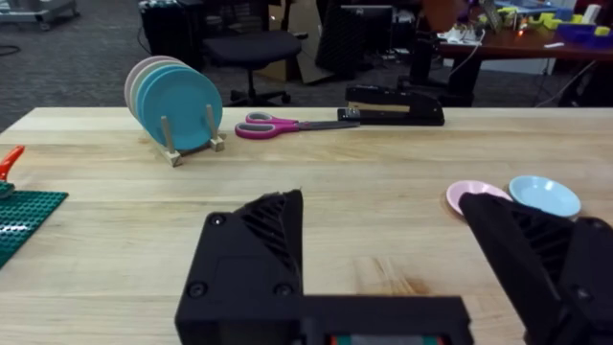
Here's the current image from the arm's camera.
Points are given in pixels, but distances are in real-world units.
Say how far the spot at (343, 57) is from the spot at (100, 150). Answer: about 267.4 cm
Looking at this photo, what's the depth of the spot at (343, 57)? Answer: about 294.6 cm
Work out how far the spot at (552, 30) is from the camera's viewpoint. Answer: about 149.7 cm
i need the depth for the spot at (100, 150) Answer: about 53.5 cm
